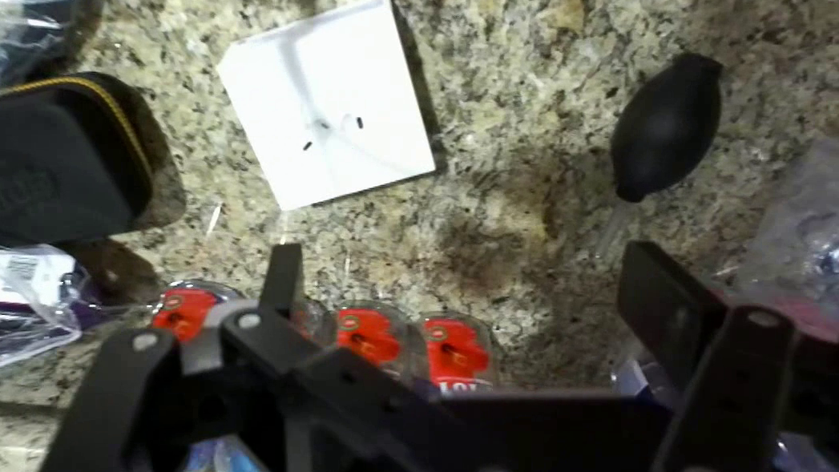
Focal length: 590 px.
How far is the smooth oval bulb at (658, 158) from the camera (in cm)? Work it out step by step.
Physical size: about 5.0 cm
Endpoints: (613, 130), (686, 176)
Size in pixels = sqrt((686 - 613)^2 + (176 - 130)^2) = 86 px
Depth = focal length * physical size / size in pixels = 590 * 5.0 / 86 = 34.3 cm
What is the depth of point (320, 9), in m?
0.349
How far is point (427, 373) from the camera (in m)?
0.425
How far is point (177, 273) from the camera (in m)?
0.459
